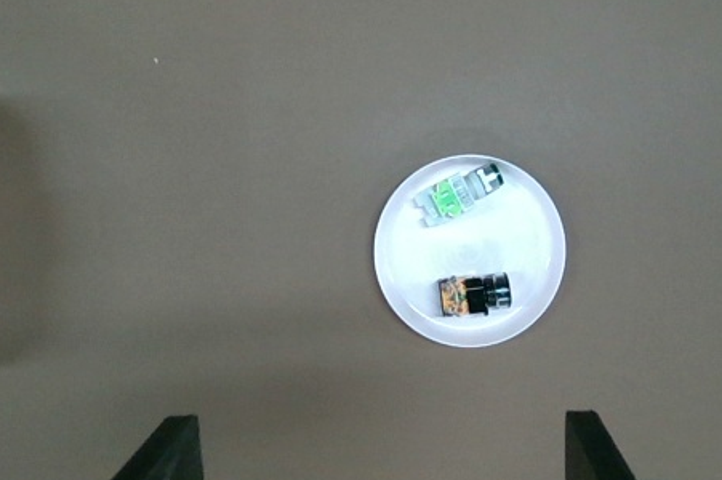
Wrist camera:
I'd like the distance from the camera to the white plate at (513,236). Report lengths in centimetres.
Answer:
61.1
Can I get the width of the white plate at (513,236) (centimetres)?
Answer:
18.4
